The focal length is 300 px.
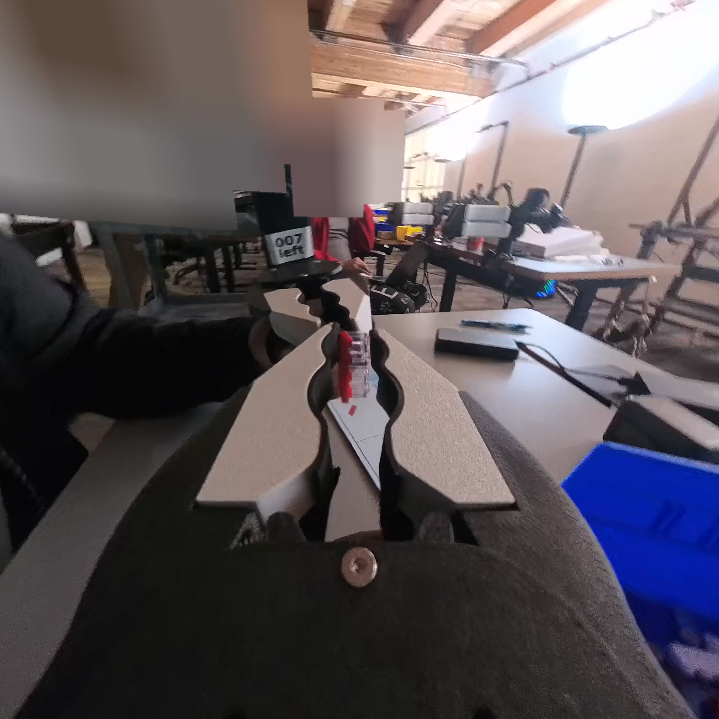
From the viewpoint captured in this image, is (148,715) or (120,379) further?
(120,379)

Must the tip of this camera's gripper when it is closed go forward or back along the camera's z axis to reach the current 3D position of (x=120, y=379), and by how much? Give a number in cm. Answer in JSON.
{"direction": "forward", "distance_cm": 15.1}

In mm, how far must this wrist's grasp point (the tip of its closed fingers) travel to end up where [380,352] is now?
35

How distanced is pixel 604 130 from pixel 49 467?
16.516 ft

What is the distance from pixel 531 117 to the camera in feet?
14.344

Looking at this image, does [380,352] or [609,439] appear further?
[609,439]

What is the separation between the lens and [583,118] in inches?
146.07

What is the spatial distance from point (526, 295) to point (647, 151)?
351.2 cm

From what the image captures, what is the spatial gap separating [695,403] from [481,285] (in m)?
4.513

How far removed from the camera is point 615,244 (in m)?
3.525

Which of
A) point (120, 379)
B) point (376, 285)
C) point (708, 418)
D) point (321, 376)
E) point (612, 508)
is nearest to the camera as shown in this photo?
point (321, 376)

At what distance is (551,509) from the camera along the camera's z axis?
2.53 inches

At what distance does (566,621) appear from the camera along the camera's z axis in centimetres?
4.5

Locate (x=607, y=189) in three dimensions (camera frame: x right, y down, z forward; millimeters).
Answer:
(2901, -1986, 3527)

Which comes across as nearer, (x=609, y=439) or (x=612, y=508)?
(x=612, y=508)

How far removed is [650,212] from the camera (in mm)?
3184

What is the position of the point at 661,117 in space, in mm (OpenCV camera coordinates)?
(3011, -2417, 3007)

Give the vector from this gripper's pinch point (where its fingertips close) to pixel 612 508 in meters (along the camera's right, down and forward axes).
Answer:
(0.156, 0.106, 0.032)

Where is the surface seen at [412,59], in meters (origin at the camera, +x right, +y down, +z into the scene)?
(0.862, -4.843, 4.874)

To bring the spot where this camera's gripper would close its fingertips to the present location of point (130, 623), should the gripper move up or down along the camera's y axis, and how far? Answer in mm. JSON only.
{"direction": "down", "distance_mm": 53}

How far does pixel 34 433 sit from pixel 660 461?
1.532ft

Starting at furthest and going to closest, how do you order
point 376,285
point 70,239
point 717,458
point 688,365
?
point 688,365
point 70,239
point 376,285
point 717,458

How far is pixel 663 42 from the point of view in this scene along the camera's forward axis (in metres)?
2.939

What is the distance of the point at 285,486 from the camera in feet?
0.219

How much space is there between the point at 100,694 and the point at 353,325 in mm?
148

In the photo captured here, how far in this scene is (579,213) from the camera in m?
3.858

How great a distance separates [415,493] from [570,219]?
5.134m
